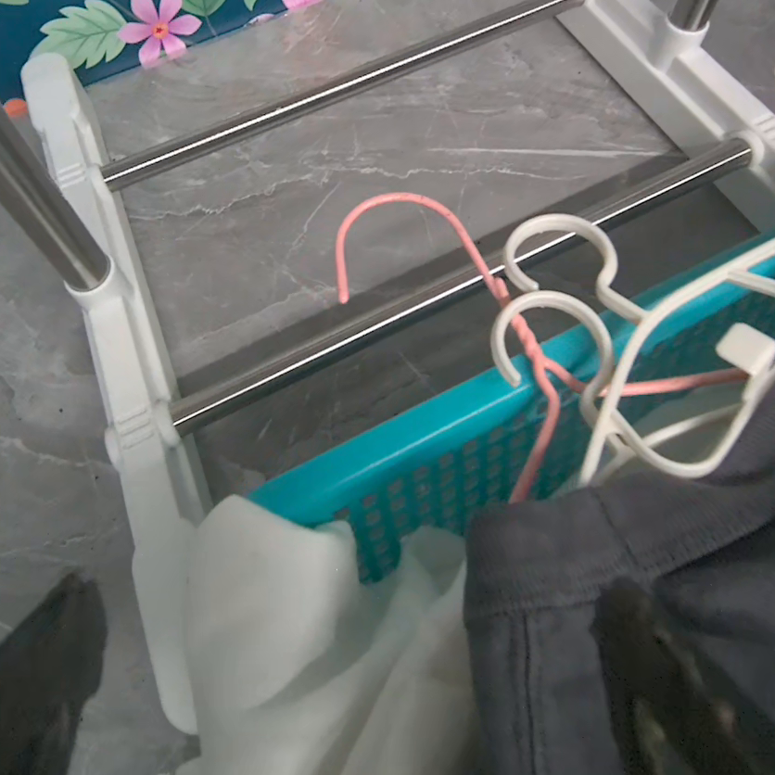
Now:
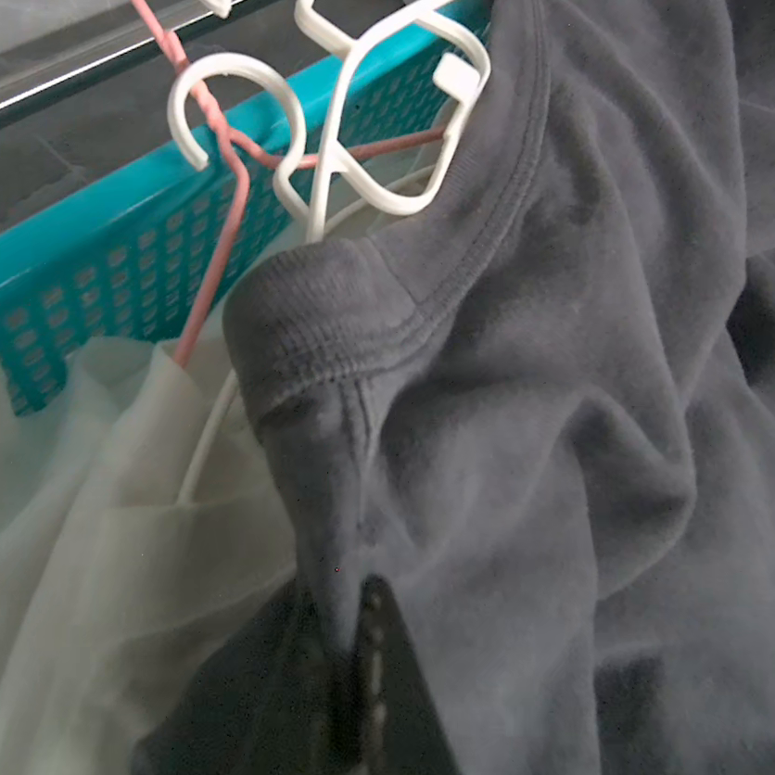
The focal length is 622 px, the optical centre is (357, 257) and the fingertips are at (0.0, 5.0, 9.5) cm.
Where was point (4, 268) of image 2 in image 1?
[362, 459]
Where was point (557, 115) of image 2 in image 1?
out of view
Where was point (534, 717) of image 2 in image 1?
out of view
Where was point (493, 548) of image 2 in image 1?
out of view
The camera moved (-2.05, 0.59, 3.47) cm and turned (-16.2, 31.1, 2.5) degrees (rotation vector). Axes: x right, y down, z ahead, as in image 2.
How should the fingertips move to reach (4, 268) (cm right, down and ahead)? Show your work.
Same point in image 1: (362, 459)
Lens distortion: small, but non-square pixels can throw off triangulation
Estimated depth ≈ 16.0 cm
Right of the camera = (x − centre x) × depth ÷ focal length = (4 − 357) × 16.0 ÷ 622 = -9.1 cm
Down from the camera = (y − centre y) × depth ÷ focal length = (268 − 257) × 16.0 ÷ 622 = 0.3 cm
Offset = (right, down, depth) − fingertips = (-9.1, 0.3, 16.0) − (0.0, 5.0, 9.5) = (-9.1, -4.7, 6.5) cm
Would closing now pinch that exact spot? no
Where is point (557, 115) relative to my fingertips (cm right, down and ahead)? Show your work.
Same point in image 1: out of view, so can't triangulate
Estimated depth ≈ 20.9 cm
Right of the camera ≈ 6.8 cm
Down from the camera ≈ -4.5 cm
Offset = (right, down, depth) − fingertips = (6.8, -4.5, 20.9) − (0.0, 5.0, 9.5) = (6.8, -9.5, 11.4) cm
Would closing now pinch that exact spot? no
